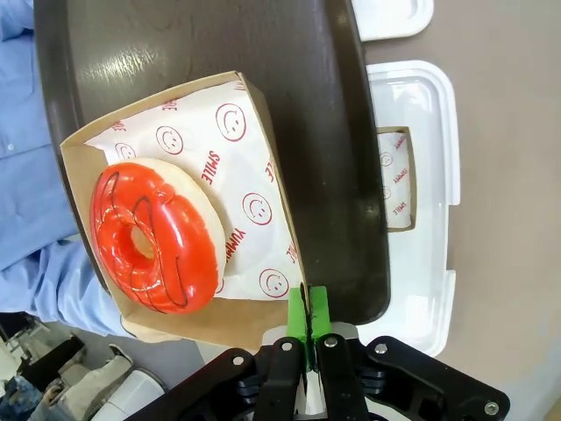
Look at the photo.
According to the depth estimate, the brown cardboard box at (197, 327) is one hundred eighty-three millimetres from the camera.
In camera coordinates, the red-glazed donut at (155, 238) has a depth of one hundred forty millimetres.
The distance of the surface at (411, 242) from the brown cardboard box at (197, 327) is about three hundred thirty-four millimetres.
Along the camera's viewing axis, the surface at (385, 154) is three hundred eighty-two millimetres out.
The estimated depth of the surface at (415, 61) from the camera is three hundred thirteen millimetres.
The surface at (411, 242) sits four hundred nineteen millimetres from the camera.
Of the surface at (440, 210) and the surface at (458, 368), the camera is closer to the surface at (440, 210).
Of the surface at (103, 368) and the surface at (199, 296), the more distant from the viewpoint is the surface at (103, 368).
